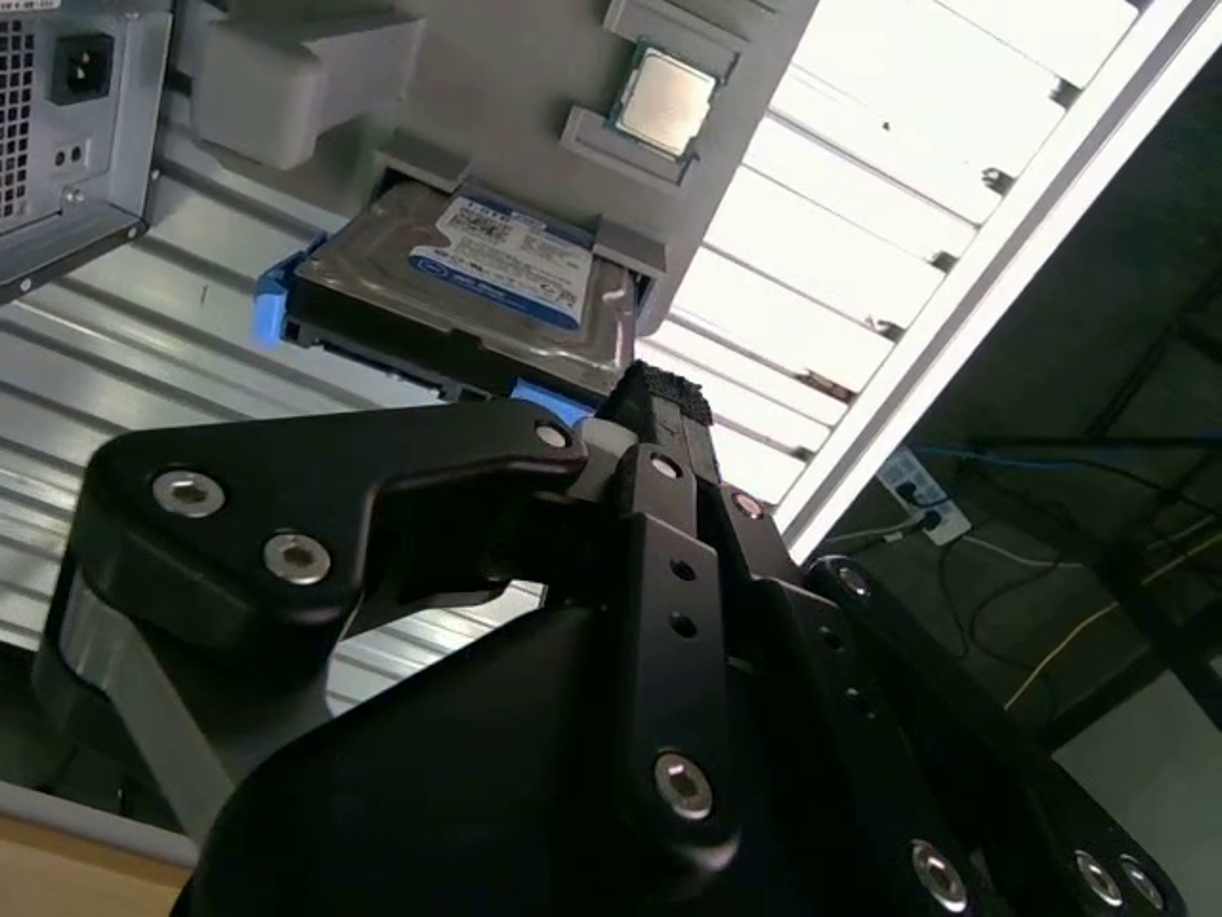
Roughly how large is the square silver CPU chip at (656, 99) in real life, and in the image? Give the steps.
Actual size: about 3.3 cm
Opposite edges: (629, 86), (703, 123)
Size in pixels = sqrt((703 - 629)^2 + (123 - 86)^2) = 83 px
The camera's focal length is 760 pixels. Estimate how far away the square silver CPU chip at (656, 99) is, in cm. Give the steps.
Depth = focal length * actual size / size in pixels = 760 * 3.3 / 83 = 30.2 cm
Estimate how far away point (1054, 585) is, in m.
1.518
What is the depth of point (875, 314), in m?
0.372
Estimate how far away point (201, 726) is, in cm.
6.4
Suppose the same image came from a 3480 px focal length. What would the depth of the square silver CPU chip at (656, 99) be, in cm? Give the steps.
Depth = focal length * actual size / size in pixels = 3480 * 3.3 / 83 = 138.4 cm
